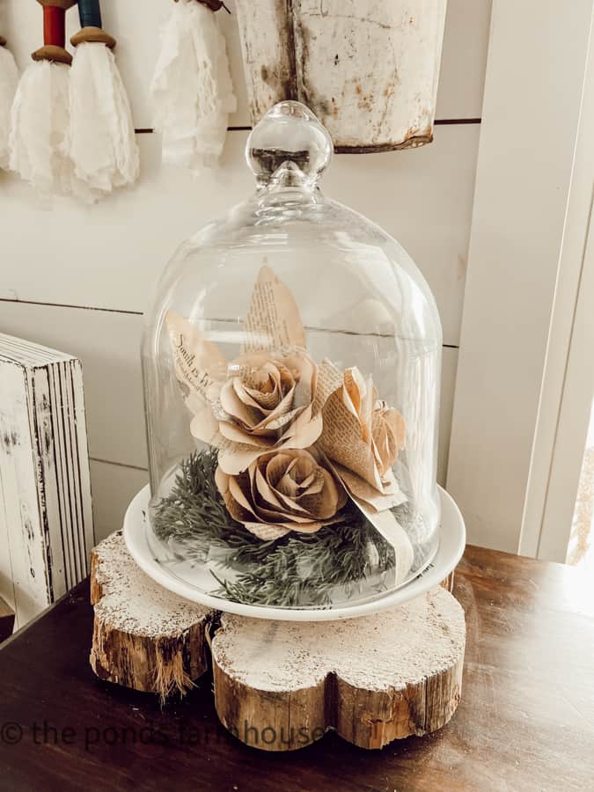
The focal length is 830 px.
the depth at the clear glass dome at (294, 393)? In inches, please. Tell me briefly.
The distance between the lens and the clear glass dome at (294, 393) is 19.1 in.
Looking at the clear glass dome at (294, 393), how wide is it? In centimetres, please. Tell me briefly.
Edge to edge, the clear glass dome at (294, 393) spans 17.9 cm.
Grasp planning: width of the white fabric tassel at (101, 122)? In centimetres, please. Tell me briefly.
The estimated width of the white fabric tassel at (101, 122) is 5.1 cm.
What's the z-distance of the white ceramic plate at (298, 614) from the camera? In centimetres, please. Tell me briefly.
The white ceramic plate at (298, 614) has a depth from the camera of 46.7 cm.
